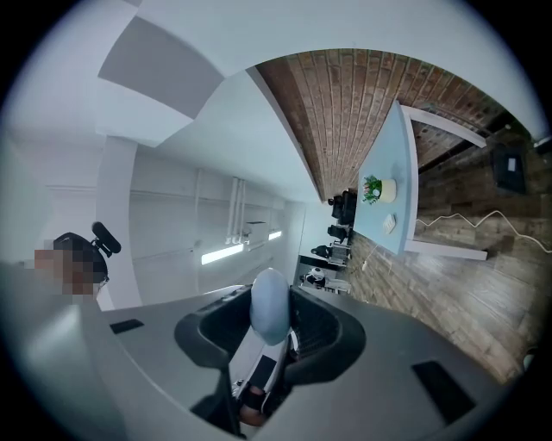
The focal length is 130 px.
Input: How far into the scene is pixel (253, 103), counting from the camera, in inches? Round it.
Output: 21
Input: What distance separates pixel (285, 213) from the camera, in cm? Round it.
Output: 594
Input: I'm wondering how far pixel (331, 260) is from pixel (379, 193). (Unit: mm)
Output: 4925
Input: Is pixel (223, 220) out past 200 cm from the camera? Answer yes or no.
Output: yes
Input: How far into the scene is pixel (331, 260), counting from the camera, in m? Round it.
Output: 4.81
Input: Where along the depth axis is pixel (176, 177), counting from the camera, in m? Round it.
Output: 1.54
